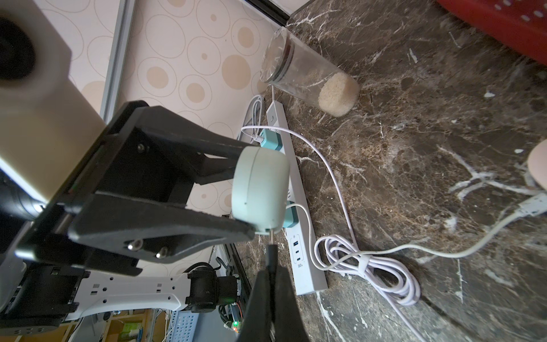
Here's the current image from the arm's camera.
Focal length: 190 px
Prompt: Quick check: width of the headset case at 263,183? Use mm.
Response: 27mm

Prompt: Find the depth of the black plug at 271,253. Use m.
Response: 0.093m

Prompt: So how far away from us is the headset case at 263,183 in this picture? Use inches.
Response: 3.6in

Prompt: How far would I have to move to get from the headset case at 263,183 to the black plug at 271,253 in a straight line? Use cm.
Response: 3.2cm

